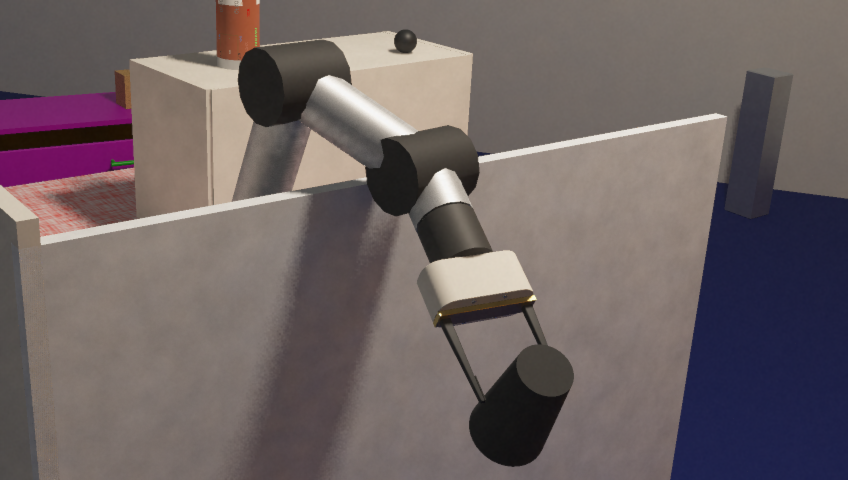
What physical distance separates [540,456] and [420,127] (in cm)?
60.5

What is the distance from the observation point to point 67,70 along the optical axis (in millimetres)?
5323

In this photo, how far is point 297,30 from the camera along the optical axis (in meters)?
4.935

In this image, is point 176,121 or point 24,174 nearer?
point 176,121

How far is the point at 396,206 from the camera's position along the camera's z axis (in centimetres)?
112.7

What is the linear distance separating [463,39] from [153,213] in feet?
10.430

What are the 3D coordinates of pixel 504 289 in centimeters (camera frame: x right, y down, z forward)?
(7.8, 4.8, 104.8)

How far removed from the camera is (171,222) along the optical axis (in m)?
1.053

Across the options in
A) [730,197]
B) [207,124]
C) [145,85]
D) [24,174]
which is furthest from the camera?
[730,197]

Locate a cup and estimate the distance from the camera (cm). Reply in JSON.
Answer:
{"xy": [522, 406], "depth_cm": 96.1}

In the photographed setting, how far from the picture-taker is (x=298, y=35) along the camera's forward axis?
4942 millimetres

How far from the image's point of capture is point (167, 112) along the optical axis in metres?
1.635

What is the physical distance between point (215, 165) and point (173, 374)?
1.755ft

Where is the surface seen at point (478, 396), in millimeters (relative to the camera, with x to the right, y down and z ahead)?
(50, 143, 992)

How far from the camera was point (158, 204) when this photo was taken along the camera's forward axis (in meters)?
1.719

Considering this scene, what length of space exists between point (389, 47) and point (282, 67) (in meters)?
0.805

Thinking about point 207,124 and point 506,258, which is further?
point 207,124

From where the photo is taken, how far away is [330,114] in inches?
44.33
